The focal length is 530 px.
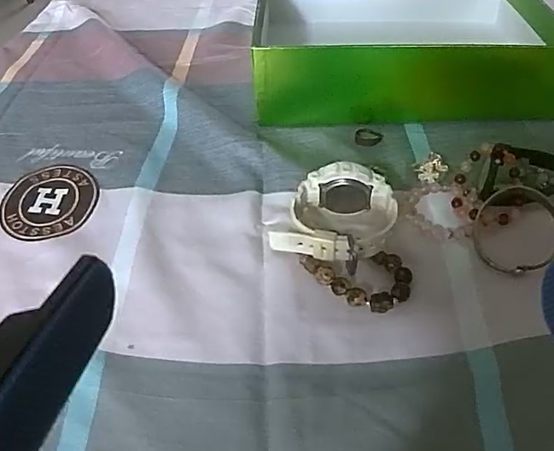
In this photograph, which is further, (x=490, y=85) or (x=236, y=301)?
(x=490, y=85)

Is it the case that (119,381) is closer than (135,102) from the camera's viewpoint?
Yes

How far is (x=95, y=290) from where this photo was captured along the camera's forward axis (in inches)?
4.18

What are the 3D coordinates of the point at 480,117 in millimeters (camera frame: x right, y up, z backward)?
(169, 86, -407)

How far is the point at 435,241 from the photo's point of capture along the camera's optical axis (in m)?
0.33

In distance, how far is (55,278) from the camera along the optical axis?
0.32 metres

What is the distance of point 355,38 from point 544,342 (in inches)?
14.68

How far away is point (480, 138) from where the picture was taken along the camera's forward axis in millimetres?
398

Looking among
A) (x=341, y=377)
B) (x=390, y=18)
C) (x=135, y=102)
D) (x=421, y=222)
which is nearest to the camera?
(x=341, y=377)

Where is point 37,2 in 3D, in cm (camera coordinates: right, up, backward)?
(-144.3, 122.5, -265.7)

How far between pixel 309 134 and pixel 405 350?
200mm

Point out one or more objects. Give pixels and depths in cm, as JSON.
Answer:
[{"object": "checked tablecloth", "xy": [292, 388], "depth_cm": 26.5}, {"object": "green box", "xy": [416, 80], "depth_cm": 38.2}]

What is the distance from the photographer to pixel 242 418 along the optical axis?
0.25 meters

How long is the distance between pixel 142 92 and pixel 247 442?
1.093 feet

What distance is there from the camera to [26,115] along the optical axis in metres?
0.45

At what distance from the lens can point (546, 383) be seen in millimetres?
249

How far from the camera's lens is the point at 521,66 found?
1.208ft

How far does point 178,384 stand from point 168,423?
23mm
